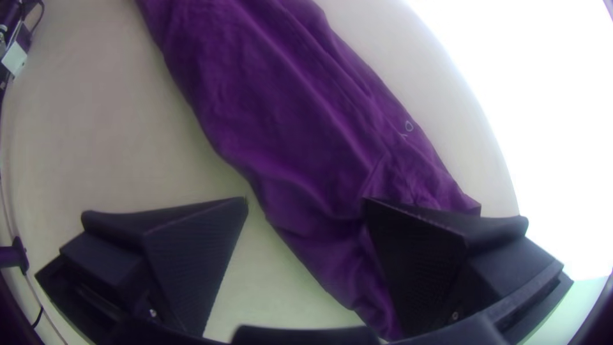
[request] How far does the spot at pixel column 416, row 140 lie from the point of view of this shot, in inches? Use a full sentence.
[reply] From the lens, the spot at pixel column 416, row 140 is about 7.1in away.
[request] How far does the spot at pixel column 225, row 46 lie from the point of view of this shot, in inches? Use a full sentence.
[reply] From the lens, the spot at pixel column 225, row 46 is about 5.9in away.
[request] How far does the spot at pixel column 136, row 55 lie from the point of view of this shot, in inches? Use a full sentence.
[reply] From the lens, the spot at pixel column 136, row 55 is about 6.3in away.
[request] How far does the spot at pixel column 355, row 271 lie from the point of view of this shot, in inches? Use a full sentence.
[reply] From the lens, the spot at pixel column 355, row 271 is about 5.5in away.
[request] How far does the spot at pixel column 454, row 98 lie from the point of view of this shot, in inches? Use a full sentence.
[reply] From the lens, the spot at pixel column 454, row 98 is about 10.6in away.
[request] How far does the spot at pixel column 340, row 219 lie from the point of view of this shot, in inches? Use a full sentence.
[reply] From the lens, the spot at pixel column 340, row 219 is about 5.5in away.
